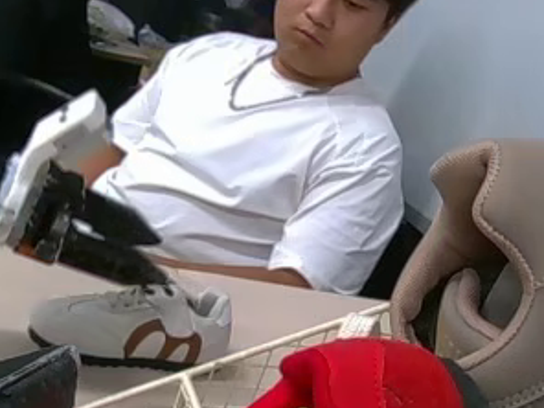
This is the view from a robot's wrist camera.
Which is nearer to the camera, would you say: the spot at <497, 300> or the spot at <113, 296>?
Options: the spot at <113, 296> | the spot at <497, 300>
the spot at <497, 300>
I need the depth offset of the spot at <267, 157> relative to the spot at <92, 215>, please.
Options: 27.8 cm | 7.1 cm | 54.9 cm | 14.0 cm
54.9 cm
Straight-line distance, the spot at <113, 296> to the spot at <267, 157>?
Options: 84.6 cm | 21.2 cm | 53.4 cm | 33.7 cm
53.4 cm
